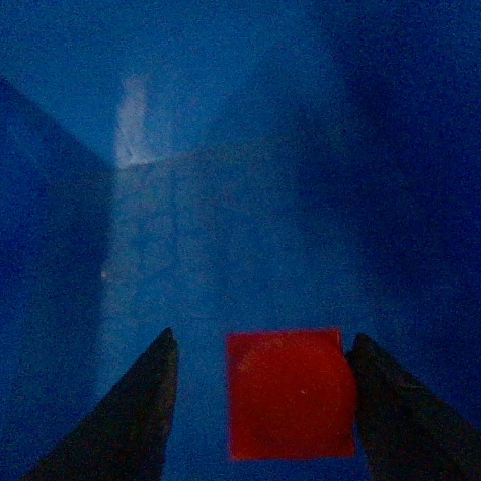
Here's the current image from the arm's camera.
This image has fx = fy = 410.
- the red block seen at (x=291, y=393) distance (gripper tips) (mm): 18
